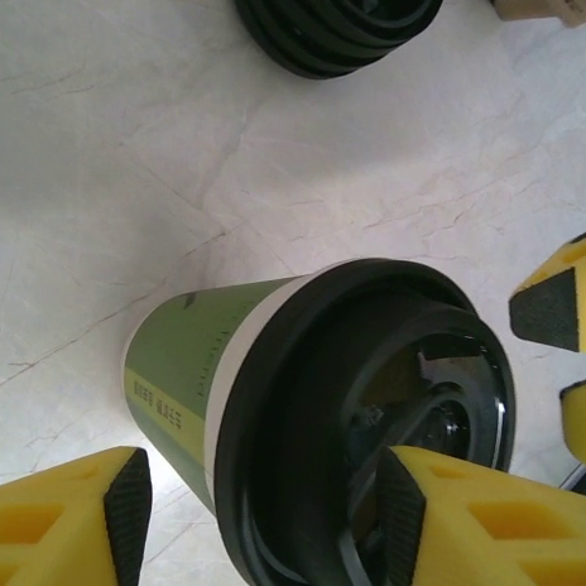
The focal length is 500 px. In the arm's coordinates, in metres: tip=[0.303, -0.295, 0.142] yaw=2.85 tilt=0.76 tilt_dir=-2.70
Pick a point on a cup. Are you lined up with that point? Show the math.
Cup: pixel (179, 384)
Going straight down, the gripper lands at: (247, 464)
Gap right in the picture ≈ 0.005 m (measured parallel to the ground, though from here the point appears left of the landing spot)
Gap up in the picture ≈ 0.009 m
Picture right, in the arm's axes = (cos(yaw), sin(yaw)) = (cos(2.85), sin(2.85)) = (-0.958, 0.287)
Picture up, in the arm's axes = (-sin(yaw), cos(yaw)) = (-0.287, -0.958)
Move = gap right × picture right + gap up × picture up = 0.005 × (-0.958, 0.287) + 0.009 × (-0.287, -0.958) = (-0.007, -0.007) m
Target = tip + move = (0.303, -0.295) + (-0.007, -0.007) = (0.296, -0.302) m
Distance to move = √((-0.007)² + (-0.007)²) = 0.010 m
Lined up (within 0.02 m)? 0.010 < 0.02, so yes
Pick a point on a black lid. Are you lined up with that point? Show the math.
Black lid: pixel (342, 398)
Going straight down, the gripper lands at: (247, 464)
Gap right in the picture ≈ 0.011 m
Gap up in the picture ≈ 0.014 m
Picture right, in the arm's axes = (cos(yaw), sin(yaw)) = (cos(2.85), sin(2.85)) = (-0.958, 0.287)
Picture up, in the arm's axes = (-sin(yaw), cos(yaw)) = (-0.287, -0.958)
Move = gap right × picture right + gap up × picture up = 0.011 × (-0.958, 0.287) + 0.014 × (-0.287, -0.958) = (-0.015, -0.010) m
Target = tip + move = (0.303, -0.295) + (-0.015, -0.010) = (0.288, -0.305) m
Distance to move = √((-0.015)² + (-0.010)²) = 0.018 m
Lined up (within 0.02 m)? 0.018 < 0.02, so yes
